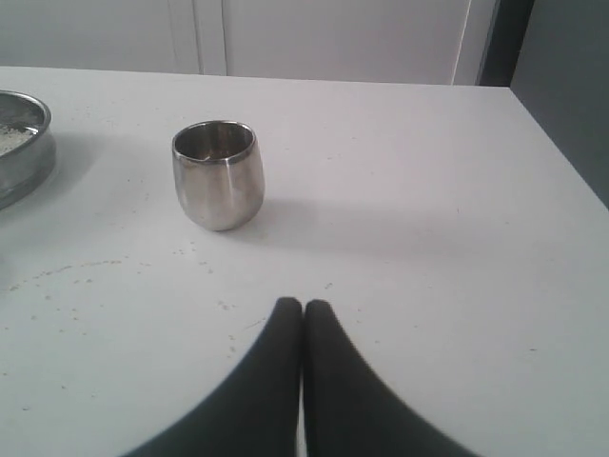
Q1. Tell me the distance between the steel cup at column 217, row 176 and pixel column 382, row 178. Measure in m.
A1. 0.192 metres.

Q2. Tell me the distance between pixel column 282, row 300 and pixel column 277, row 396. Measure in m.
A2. 0.272 metres.

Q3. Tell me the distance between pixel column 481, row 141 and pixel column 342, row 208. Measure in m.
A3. 0.222 metres.

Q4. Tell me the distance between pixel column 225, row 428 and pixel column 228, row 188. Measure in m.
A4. 0.315 metres.

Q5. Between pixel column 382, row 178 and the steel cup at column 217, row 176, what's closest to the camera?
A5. The steel cup at column 217, row 176.

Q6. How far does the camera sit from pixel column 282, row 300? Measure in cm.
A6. 34.3 centimetres.

